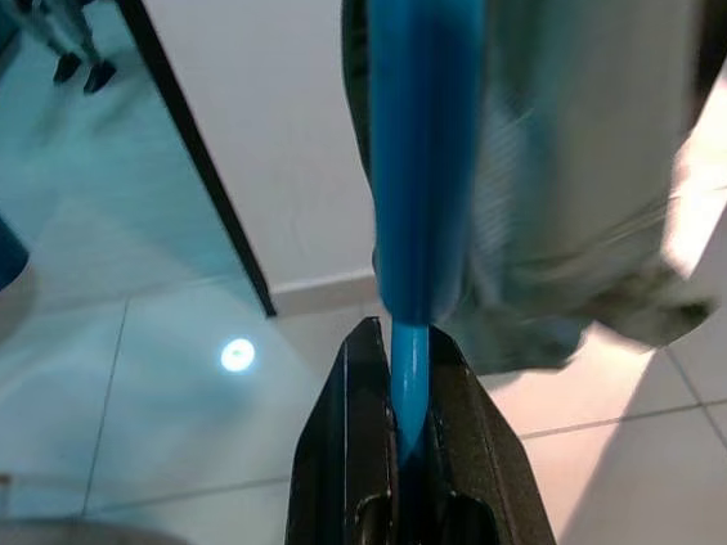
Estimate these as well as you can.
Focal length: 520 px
depth reading for pixel column 67, row 469: 94.7 cm
estimated depth of pixel column 300, row 459: 8.4 cm
deeper of pixel column 698, row 408 and pixel column 435, row 395: pixel column 698, row 408
